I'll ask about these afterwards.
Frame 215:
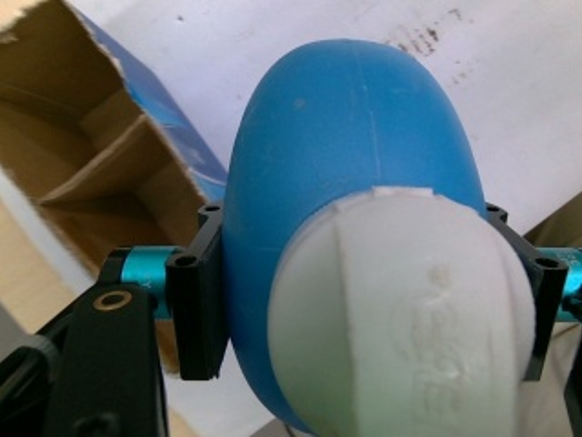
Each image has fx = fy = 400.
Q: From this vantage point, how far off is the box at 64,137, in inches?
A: 15.0 inches
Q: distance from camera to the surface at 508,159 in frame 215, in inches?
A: 16.6 inches
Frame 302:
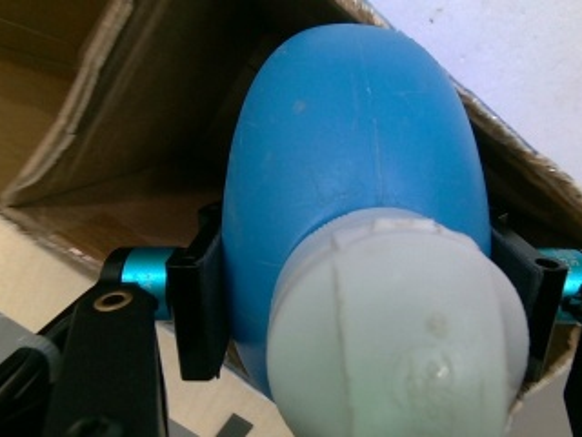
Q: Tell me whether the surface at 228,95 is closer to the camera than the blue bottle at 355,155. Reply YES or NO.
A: NO
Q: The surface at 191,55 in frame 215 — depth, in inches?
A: 16.7 inches
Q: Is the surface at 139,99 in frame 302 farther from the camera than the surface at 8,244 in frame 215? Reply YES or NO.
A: NO
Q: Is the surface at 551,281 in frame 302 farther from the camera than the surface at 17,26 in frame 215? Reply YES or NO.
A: NO
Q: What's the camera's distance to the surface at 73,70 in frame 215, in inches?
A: 13.7 inches
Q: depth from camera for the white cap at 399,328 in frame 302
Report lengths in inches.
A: 2.1 inches
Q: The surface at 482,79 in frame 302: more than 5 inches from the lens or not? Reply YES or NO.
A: YES
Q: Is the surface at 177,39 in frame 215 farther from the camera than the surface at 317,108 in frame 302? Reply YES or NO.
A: YES
